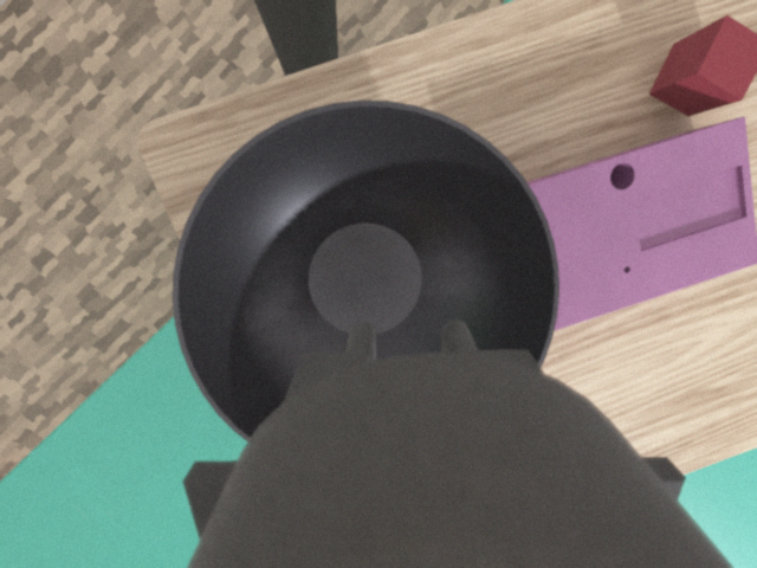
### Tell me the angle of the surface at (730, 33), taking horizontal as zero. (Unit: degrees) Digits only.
0

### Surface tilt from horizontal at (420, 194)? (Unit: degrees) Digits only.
47

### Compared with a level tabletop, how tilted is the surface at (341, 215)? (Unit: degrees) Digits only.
38

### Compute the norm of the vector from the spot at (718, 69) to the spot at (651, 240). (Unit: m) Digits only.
0.121

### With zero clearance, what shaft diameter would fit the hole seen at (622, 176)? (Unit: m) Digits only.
0.019

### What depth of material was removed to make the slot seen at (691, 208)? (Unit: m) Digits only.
0.003

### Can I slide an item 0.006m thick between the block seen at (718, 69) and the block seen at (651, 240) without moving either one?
Yes

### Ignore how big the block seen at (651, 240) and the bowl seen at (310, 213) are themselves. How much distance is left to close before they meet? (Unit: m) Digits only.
0.026

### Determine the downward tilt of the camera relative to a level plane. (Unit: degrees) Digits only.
79

